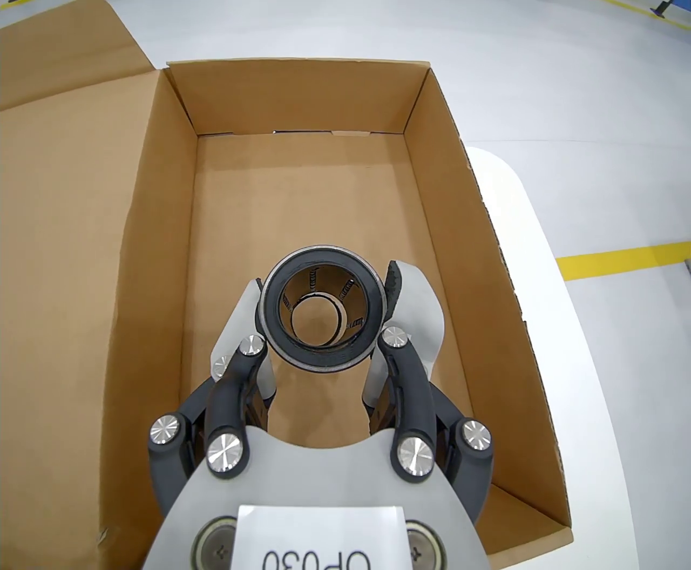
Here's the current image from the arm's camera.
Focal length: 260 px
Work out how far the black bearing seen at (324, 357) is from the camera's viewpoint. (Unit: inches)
3.9 inches.
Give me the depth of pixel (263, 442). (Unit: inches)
2.5 inches.
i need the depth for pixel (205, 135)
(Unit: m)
0.242 meters.
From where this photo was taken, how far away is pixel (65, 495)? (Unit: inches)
4.1 inches.
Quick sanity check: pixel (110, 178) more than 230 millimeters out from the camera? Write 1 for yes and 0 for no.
0
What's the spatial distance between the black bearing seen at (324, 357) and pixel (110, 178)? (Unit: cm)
16.4 centimeters.
